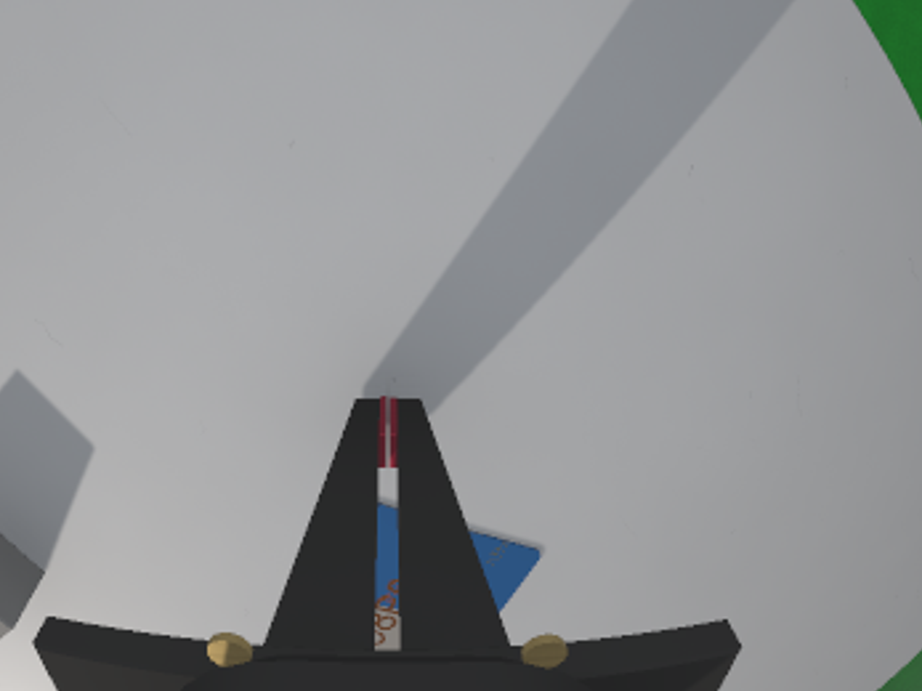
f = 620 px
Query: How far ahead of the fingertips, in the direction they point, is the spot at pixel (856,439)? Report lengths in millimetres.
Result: 6 millimetres
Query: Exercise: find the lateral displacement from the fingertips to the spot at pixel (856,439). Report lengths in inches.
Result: Right by 6.0 inches
